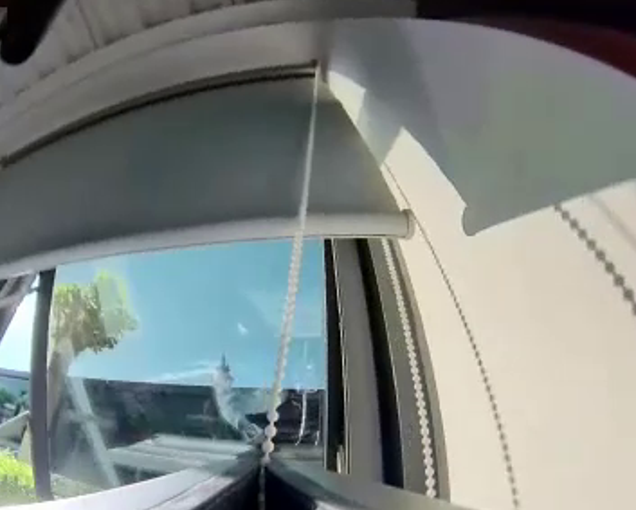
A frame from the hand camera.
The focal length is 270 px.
The depth at pixel (485, 265) is seventeen centimetres.
The depth at pixel (413, 417) is twenty-one centimetres.
The depth at pixel (436, 193) is twenty-four centimetres.
The depth at pixel (444, 446) is eighteen centimetres.
The depth at pixel (382, 451) is twenty-one centimetres.
The depth at pixel (35, 406) is forty centimetres.
Pixel (474, 170) sits eighteen centimetres from the camera.
